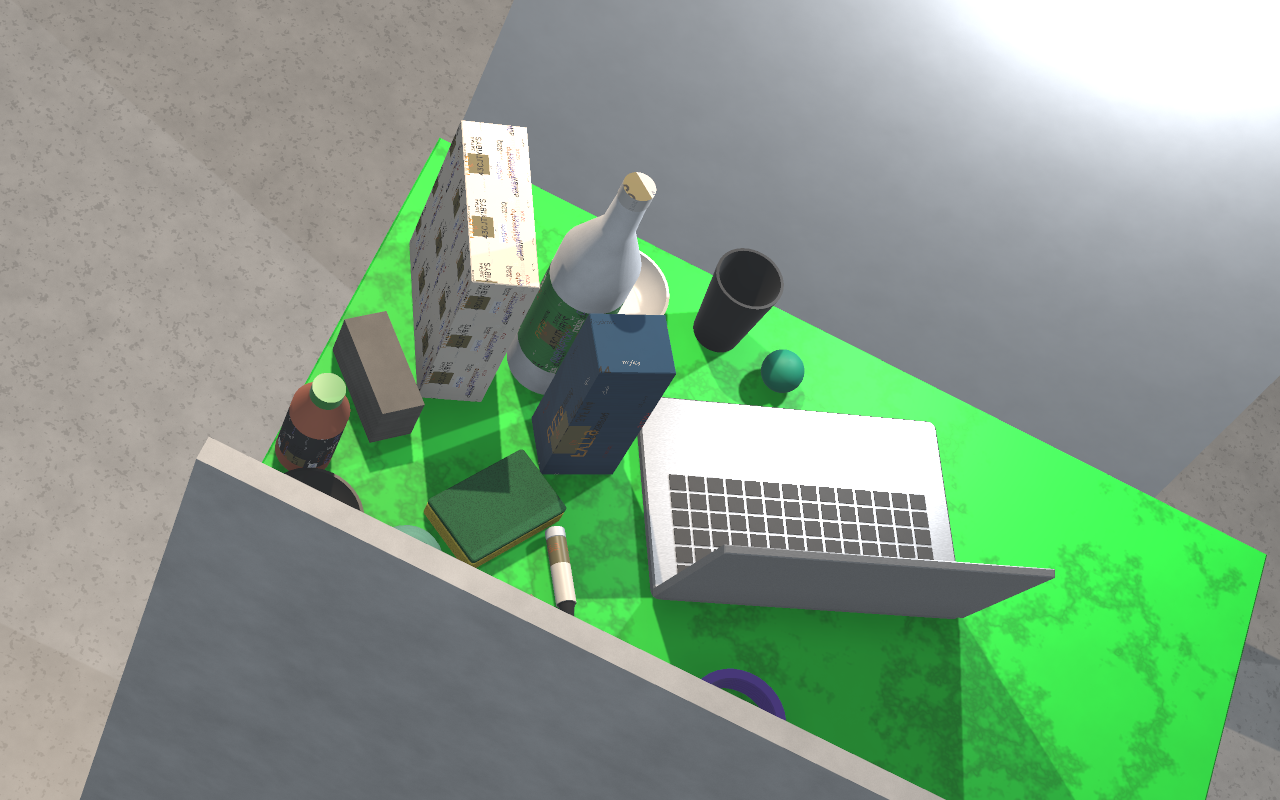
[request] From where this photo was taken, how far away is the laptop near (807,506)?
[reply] The camera is 245 cm from the laptop near (807,506).
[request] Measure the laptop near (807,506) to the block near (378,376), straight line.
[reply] 43 cm or so.
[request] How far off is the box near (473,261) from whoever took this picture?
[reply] It's 223 cm away.
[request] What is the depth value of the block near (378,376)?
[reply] Depth: 233 cm.
